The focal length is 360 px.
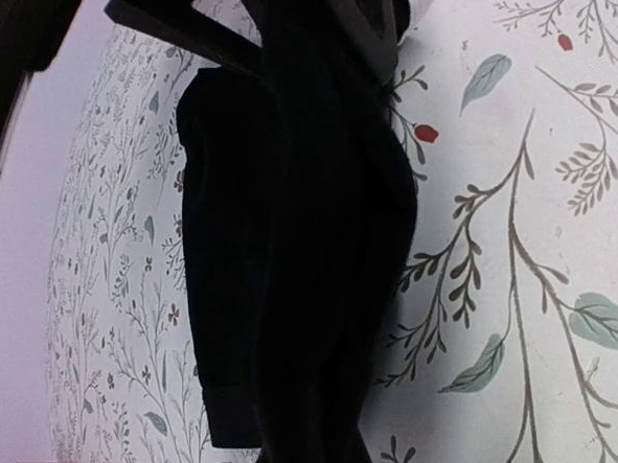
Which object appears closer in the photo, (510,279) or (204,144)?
(510,279)

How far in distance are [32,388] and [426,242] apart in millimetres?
646

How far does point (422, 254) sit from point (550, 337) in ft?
0.179

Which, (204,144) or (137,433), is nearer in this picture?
(204,144)

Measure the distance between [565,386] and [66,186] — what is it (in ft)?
2.102

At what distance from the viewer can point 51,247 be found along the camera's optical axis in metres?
0.496

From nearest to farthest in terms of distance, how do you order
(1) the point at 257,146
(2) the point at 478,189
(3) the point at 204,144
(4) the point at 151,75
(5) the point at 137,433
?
(2) the point at 478,189 → (1) the point at 257,146 → (3) the point at 204,144 → (5) the point at 137,433 → (4) the point at 151,75

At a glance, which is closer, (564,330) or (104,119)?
(564,330)

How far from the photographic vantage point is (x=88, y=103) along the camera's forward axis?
0.518 m

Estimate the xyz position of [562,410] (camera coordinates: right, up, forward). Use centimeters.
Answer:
(8.0, -5.7, 8.4)

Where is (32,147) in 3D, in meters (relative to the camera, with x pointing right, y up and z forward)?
(-0.471, 0.140, 0.471)

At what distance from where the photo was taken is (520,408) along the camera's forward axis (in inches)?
3.65

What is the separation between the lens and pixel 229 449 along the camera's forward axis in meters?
0.167

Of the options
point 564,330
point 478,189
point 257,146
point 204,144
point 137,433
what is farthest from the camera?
point 137,433

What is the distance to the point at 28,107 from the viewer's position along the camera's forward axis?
0.459 m

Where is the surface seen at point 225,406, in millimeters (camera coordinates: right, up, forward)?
(-43, -89, 164)

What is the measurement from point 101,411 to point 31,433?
0.339m

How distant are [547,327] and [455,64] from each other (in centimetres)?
10.7

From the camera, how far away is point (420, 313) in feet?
0.399

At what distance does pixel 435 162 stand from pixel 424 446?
0.350 ft

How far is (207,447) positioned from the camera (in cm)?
17.9

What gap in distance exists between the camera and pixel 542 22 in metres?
0.105

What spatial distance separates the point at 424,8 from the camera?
141 mm
